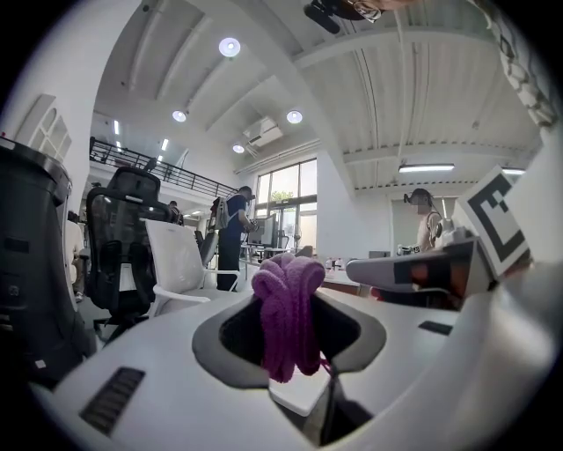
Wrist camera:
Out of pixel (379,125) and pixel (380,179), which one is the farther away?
pixel (380,179)
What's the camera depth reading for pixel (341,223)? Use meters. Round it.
approximately 4.0 m
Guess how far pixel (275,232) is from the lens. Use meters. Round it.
approximately 1.8 m
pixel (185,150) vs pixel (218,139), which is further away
pixel (218,139)
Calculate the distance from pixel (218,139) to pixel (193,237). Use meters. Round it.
approximately 6.3 m
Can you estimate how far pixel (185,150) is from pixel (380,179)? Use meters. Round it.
approximately 7.0 m
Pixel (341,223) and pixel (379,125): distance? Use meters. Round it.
approximately 3.0 m
